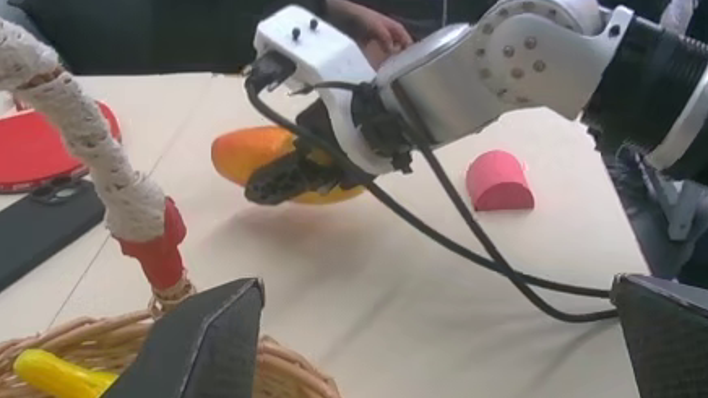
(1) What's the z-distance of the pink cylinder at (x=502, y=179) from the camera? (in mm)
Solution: 488 mm.
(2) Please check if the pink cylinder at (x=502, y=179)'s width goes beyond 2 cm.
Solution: Yep.
